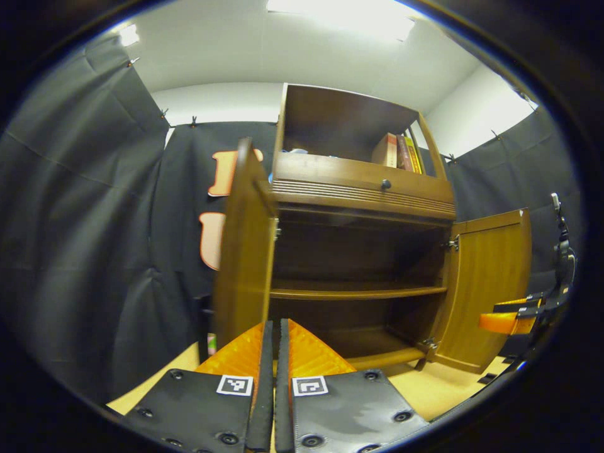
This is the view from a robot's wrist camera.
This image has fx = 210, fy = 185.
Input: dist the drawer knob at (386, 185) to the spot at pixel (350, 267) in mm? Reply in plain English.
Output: Straight-line distance, the drawer knob at (386, 185) to the spot at pixel (350, 267): 455 millimetres.
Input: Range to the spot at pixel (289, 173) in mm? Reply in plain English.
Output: The camera sees the spot at pixel (289, 173) at a depth of 495 millimetres.
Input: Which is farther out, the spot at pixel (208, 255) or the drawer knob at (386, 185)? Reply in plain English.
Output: Between the spot at pixel (208, 255) and the drawer knob at (386, 185), the object deeper in the scene is the spot at pixel (208, 255).
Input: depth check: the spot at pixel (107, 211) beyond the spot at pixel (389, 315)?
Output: no
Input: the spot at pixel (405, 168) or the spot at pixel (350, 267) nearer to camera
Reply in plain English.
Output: Of the spot at pixel (405, 168) and the spot at pixel (350, 267), nearest the camera position is the spot at pixel (405, 168).
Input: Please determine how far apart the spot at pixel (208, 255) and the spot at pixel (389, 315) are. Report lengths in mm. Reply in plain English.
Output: Measured in 3D, the distance from the spot at pixel (208, 255) to the spot at pixel (389, 315) is 934 millimetres.
